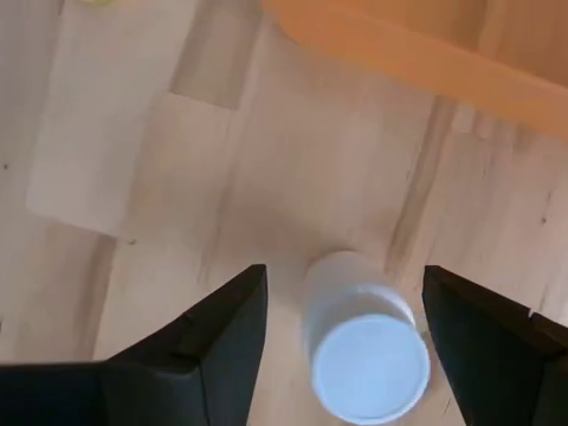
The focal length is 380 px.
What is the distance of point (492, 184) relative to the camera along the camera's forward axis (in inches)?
6.75

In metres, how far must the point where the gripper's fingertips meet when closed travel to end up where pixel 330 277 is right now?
0.041

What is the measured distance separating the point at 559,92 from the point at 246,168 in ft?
0.483

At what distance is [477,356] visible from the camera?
0.241 ft

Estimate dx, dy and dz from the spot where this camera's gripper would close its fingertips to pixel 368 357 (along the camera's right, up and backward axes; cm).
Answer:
(0.6, -2.5, -0.6)

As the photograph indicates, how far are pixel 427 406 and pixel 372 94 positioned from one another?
15.5 centimetres

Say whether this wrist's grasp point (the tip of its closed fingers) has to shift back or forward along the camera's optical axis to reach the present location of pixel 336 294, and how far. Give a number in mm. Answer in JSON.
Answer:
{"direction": "forward", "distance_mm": 22}

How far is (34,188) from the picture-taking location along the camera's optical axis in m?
0.184

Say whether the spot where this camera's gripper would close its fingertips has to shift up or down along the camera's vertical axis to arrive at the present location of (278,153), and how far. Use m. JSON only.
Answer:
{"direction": "up", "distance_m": 0.046}

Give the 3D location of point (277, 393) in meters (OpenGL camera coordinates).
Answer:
(-0.003, -0.089, -0.189)

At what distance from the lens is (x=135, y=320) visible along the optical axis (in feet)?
0.618

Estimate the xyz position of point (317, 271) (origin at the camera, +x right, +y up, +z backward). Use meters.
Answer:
(0.015, -0.025, -0.166)

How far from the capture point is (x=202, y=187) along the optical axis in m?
0.179

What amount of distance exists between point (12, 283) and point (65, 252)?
3.0 centimetres

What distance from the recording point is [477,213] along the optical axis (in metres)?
0.173

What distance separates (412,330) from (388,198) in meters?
0.076

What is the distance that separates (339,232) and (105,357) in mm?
128

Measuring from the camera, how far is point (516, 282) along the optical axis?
17.6cm

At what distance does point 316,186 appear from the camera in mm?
176

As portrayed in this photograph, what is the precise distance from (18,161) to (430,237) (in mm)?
193

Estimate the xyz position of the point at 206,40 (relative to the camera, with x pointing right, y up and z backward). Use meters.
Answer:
(-0.034, 0.076, -0.172)

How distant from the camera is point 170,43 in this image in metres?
0.173
